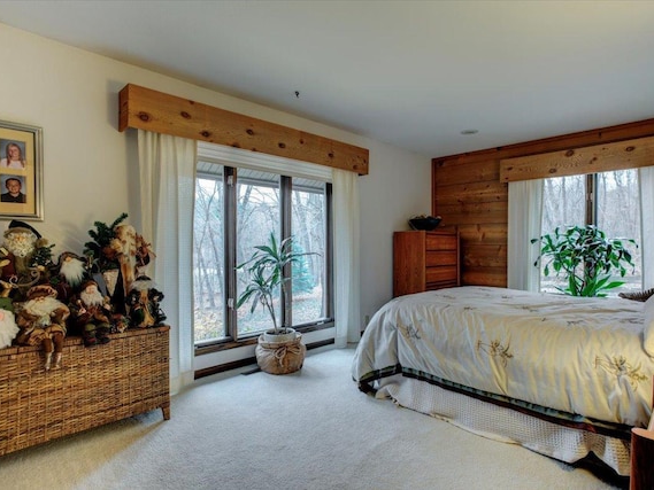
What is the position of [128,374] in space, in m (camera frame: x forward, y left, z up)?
(2.21, 1.16, -0.76)

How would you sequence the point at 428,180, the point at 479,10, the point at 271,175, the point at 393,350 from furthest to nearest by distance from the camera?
the point at 428,180, the point at 271,175, the point at 393,350, the point at 479,10

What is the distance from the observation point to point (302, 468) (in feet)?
5.98

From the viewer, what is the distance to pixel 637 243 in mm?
3467

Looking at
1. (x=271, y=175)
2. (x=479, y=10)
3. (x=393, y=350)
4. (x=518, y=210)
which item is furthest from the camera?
(x=518, y=210)

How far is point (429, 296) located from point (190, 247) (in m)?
1.87

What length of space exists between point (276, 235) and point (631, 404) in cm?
284

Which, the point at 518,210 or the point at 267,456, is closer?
the point at 267,456

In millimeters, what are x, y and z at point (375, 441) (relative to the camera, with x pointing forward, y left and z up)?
(2056, -274, -1102)

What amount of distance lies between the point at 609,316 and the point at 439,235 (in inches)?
91.8

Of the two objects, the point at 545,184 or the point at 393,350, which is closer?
the point at 393,350

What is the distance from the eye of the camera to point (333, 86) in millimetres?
2830

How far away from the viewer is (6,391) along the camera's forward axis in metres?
1.83

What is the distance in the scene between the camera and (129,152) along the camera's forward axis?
262cm

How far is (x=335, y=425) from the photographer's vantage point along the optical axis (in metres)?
2.24

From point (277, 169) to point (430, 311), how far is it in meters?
1.90

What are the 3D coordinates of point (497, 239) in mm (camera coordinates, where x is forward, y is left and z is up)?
(4442, -2099, 71)

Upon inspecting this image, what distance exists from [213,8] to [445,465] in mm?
2609

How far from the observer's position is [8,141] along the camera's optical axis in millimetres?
2168

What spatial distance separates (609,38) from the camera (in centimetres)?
206

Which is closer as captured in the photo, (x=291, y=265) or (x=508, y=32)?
(x=508, y=32)

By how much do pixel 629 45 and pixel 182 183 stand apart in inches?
120

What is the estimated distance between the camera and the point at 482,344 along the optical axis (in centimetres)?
217
